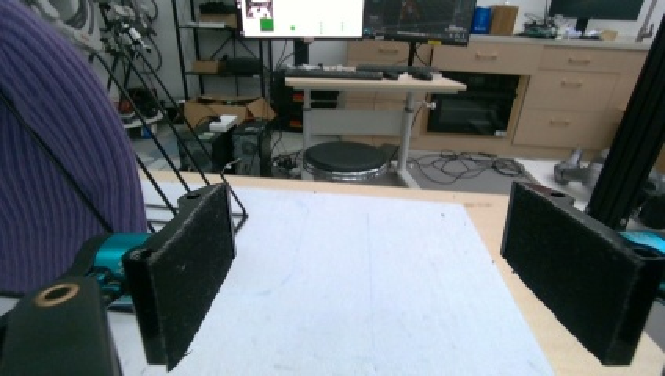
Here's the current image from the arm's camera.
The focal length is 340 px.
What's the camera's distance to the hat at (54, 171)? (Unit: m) Close to 0.22 metres.
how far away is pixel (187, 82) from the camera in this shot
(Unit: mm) The depth is 3222 millimetres.
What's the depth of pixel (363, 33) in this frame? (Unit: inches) 68 inches from the camera.
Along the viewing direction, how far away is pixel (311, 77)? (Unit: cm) I'd say 155 centimetres.
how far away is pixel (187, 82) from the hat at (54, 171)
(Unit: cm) About 338 centimetres.
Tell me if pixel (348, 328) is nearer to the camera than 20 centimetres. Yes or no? no
